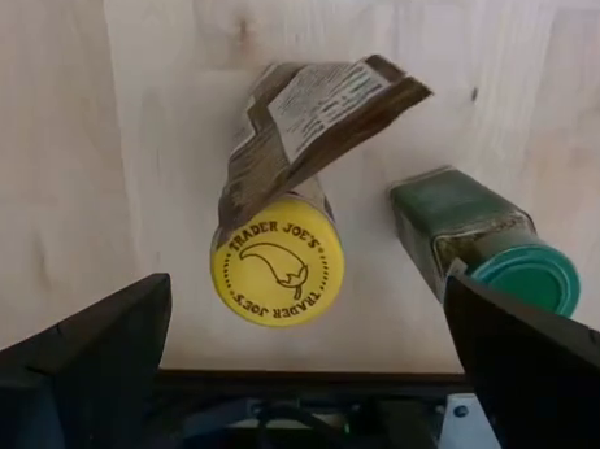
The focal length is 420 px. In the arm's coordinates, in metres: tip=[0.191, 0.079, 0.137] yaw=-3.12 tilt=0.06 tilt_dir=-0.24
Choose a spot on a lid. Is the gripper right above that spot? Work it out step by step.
Lid: at (279, 260)
Where the gripper would land: (306, 239)
Error right in the picture ≈ -0.009 m
Error up in the picture ≈ -0.008 m
Picture right, in the arm's axes = (cos(yaw), sin(yaw)) = (cos(-3.12), sin(-3.12)) = (-1.000, -0.022)
Picture up, in the arm's axes = (-sin(yaw), cos(yaw)) = (0.022, -1.000)
Move = error right × picture right + error up × picture up = -0.009 × (-1.000, -0.022) + (-0.008) × (0.022, -1.000) = (0.009, 0.008) m
Target = tip + move = (0.191, 0.079) + (0.009, 0.008) = (0.200, 0.087) m
Length of the move = √(0.009² + 0.008²) = 0.012 m
Lined up (within 0.02 m)? 0.012 < 0.02, so yes
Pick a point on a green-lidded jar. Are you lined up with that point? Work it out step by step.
Green-lidded jar: at (461, 223)
Where the gripper would land: (306, 239)
Error right in the picture ≈ 0.067 m
Error up in the picture ≈ -0.008 m, after correcting for the viewing angle (in raw pixels, the point is above the landing spot)
Picture right, in the arm's axes = (cos(yaw), sin(yaw)) = (cos(-3.12), sin(-3.12)) = (-1.000, -0.022)
Picture up, in the arm's axes = (-sin(yaw), cos(yaw)) = (0.022, -1.000)
Move = error right × picture right + error up × picture up = 0.067 × (-1.000, -0.022) + (-0.008) × (0.022, -1.000) = (-0.067, 0.007) m
Target = tip + move = (0.191, 0.079) + (-0.067, 0.007) = (0.124, 0.086) m
Length of the move = √((-0.067)² + 0.007²) = 0.067 m
Lined up (within 0.02 m)? 0.067 ≥ 0.02, so no
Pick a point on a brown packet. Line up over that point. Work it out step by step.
Brown packet: at (322, 104)
Where the gripper would land: (306, 239)
Error right in the picture ≈ 0.005 m
Error up in the picture ≈ 0.042 m
Picture right, in the arm's axes = (cos(yaw), sin(yaw)) = (cos(-3.12), sin(-3.12)) = (-1.000, -0.022)
Picture up, in the arm's axes = (-sin(yaw), cos(yaw)) = (0.022, -1.000)
Move = error right × picture right + error up × picture up = 0.005 × (-1.000, -0.022) + 0.042 × (0.022, -1.000) = (-0.004, -0.042) m
Target = tip + move = (0.191, 0.079) + (-0.004, -0.042) = (0.187, 0.037) m
Length of the move = √((-0.004)² + (-0.042)²) = 0.042 m
Already lined up (within 0.02 m)? 0.042 ≥ 0.02, so no
